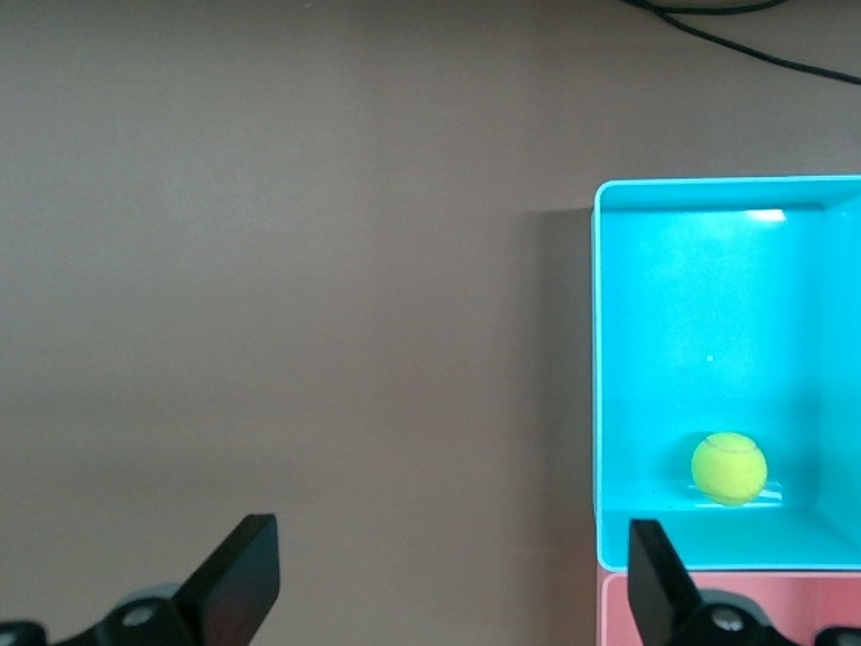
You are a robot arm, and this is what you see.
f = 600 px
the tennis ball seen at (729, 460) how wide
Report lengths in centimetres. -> Probably around 6.4 cm.
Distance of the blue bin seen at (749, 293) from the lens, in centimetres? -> 56.7 cm.
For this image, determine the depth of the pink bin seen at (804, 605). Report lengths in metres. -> That's 0.585 m.
